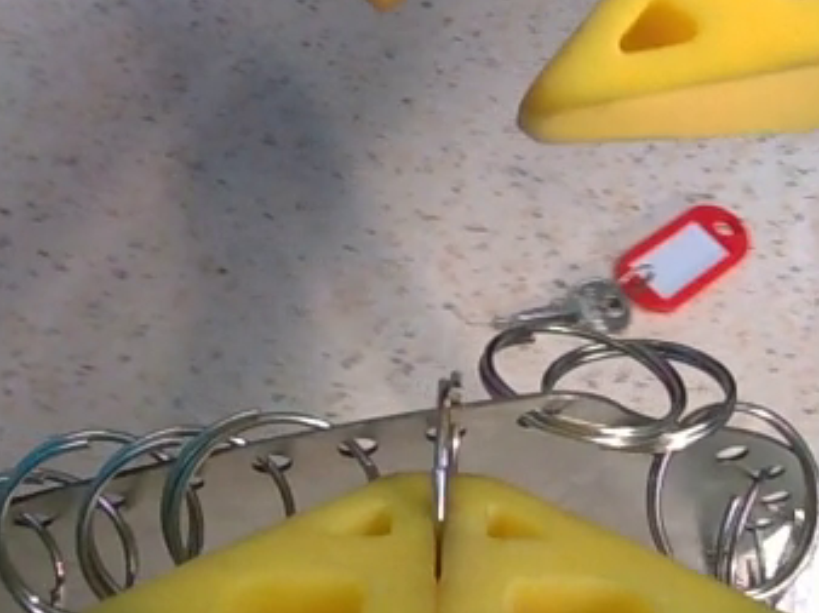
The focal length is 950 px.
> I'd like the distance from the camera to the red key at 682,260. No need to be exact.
28 cm
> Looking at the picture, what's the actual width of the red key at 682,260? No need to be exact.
2 cm
